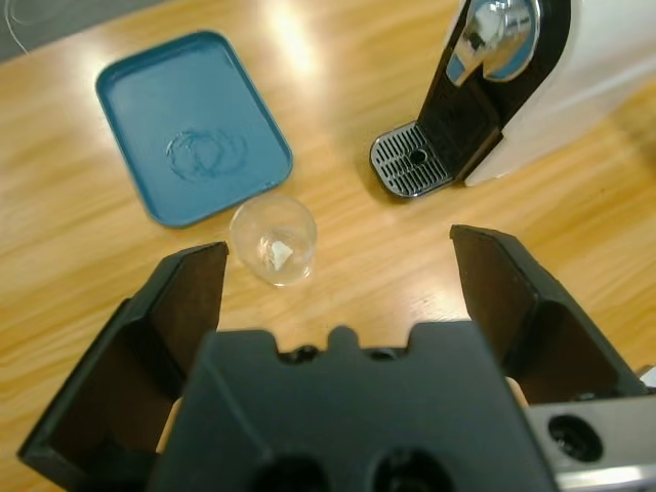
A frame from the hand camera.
As seen in the photo, which lies farther from the camera: the machine seen at (513, 72) or the teal tray seen at (190, 123)?
A: the machine
B: the teal tray
B
narrower than 6.9 cm, the teal tray seen at (190, 123)?
A: No
B: Yes
A
How long would a straight line from the teal tray seen at (190, 123) to the machine seen at (513, 72) be?
A: 102 cm
B: 58 cm
C: 177 cm
D: 33 cm
D
